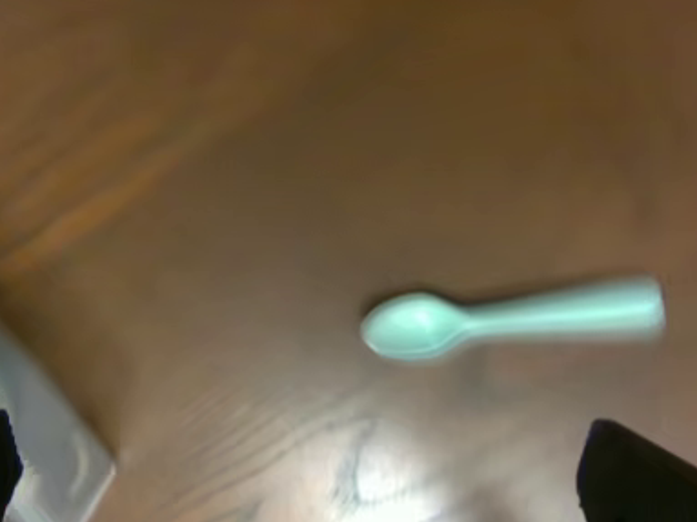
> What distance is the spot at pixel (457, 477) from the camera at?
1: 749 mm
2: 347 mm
2
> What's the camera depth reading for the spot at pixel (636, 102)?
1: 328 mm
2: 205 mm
1
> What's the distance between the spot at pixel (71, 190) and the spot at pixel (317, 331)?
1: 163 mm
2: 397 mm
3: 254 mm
1
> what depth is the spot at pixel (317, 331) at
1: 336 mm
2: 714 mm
1
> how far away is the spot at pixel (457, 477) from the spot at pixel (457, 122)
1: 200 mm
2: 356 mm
1
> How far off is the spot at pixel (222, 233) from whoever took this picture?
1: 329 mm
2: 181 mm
1
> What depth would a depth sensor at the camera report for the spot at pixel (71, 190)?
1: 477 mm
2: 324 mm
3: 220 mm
2
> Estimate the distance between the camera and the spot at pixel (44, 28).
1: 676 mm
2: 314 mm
2
